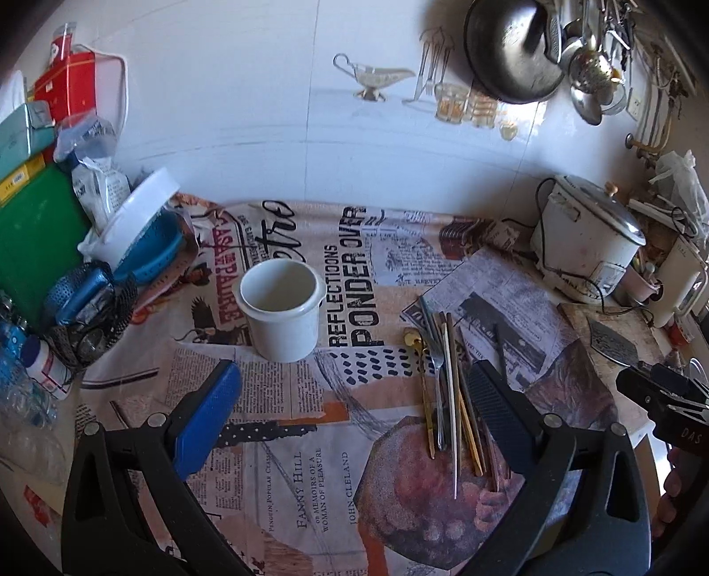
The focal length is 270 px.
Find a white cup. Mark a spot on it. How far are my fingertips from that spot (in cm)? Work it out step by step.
Where the fingertips would meet: pixel (354, 356), depth ~ 13.1 cm
White cup: pixel (279, 294), depth ~ 29.9 cm
Ahead = object depth - fingertip depth = 29.9 - 13.1 = 16.8 cm
Right of the fingertips ~ -8.5 cm
Down from the fingertips ~ -2.4 cm
Total distance = sqrt(ahead**2 + right**2 + down**2) = sqrt(16.8**2 + (-8.5)**2 + (-2.4)**2) = 19.0 cm
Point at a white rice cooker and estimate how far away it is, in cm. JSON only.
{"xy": [574, 247], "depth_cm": 39.3}
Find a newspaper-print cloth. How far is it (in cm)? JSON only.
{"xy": [321, 476], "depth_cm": 21.6}
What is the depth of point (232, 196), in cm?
44.9
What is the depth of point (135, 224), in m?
0.27
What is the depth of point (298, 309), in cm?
24.8
